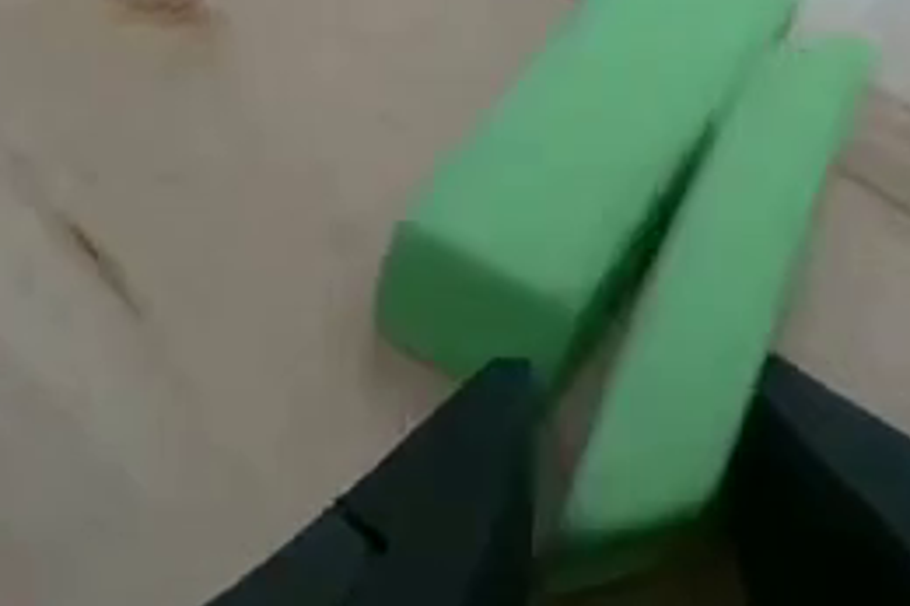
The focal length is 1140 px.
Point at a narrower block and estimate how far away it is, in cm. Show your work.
Pixel: (712, 288)
Endpoints: (645, 287), (776, 337)
Size in the image = sqrt((776 - 645)^2 + (337 - 287)^2) = 140 px
Physical size: about 1.1 cm
Distance = focal length * physical size / size in the image = 1140 * 1.1 / 140 = 9.0 cm
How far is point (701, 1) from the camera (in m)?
0.113
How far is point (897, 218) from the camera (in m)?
0.114
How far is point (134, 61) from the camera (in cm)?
13.3
